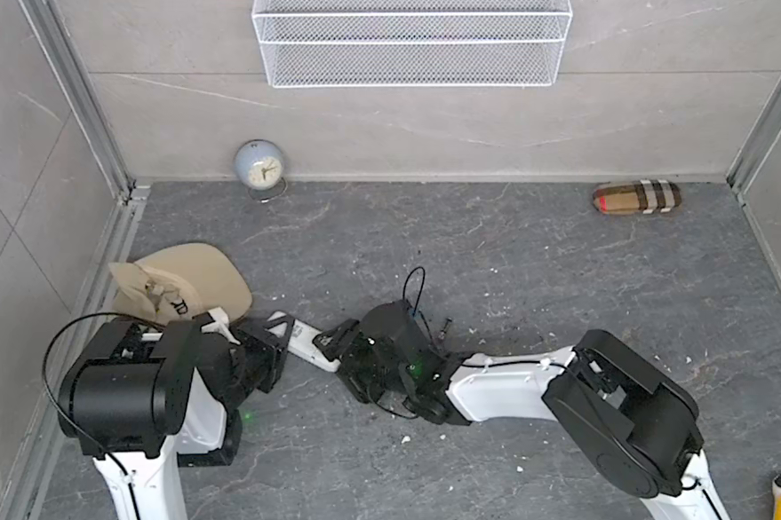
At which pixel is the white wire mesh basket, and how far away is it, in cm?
(304, 39), 95.3 cm
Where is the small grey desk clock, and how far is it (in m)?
(259, 165), 1.159 m
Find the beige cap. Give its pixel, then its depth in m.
(161, 285), 1.043 m
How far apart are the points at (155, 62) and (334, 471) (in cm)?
70.7
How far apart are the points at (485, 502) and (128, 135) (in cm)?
87.9
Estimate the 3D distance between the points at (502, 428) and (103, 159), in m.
0.854
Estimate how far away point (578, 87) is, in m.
1.108
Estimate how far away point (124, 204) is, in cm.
125.1
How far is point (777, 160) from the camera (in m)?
1.199
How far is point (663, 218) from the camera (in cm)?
118.2
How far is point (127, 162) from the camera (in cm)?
123.0
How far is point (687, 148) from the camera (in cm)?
121.7
